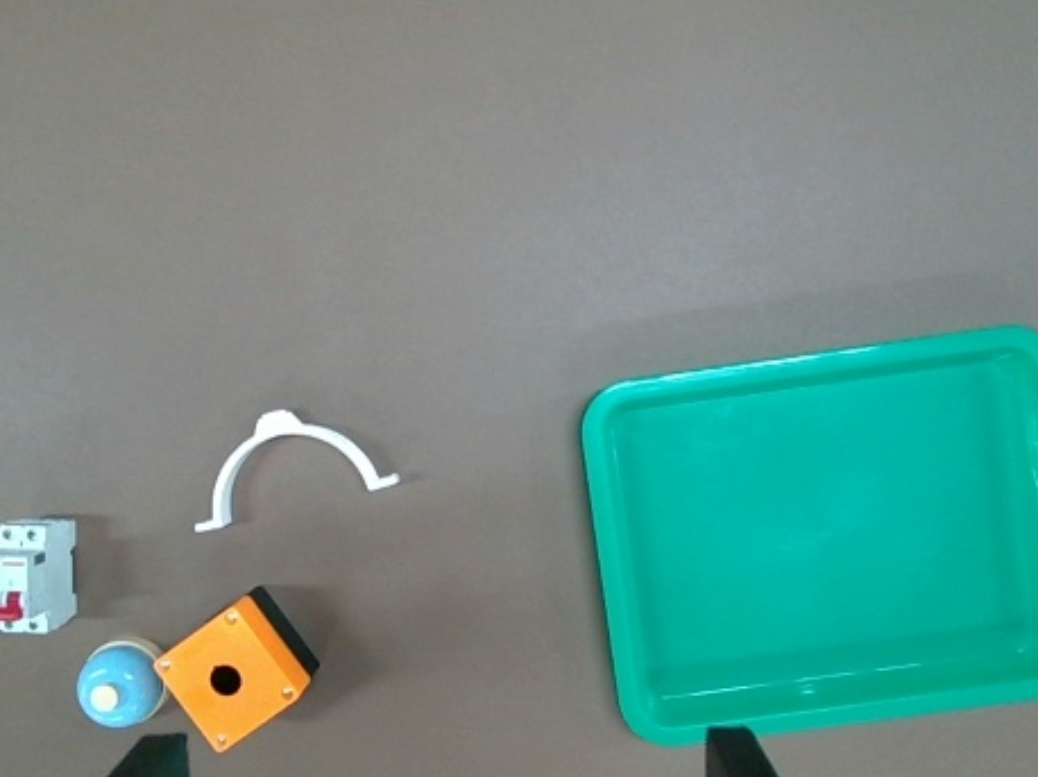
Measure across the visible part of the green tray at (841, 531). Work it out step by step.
Actual size ~ 26.2 cm
Edge pixels: (815, 354), (864, 720)
Apparent size = sqrt((864 - 815)**2 + (720 - 354)**2) = 369 px
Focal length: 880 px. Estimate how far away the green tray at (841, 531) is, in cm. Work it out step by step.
Depth = focal length * actual size / apparent size = 880 * 26.2 / 369 = 62.5 cm
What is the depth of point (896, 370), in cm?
62.0
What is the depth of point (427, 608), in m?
0.651
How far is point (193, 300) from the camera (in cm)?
64.0
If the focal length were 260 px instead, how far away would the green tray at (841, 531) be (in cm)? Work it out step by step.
Depth = focal length * actual size / apparent size = 260 * 26.2 / 369 = 18.5 cm
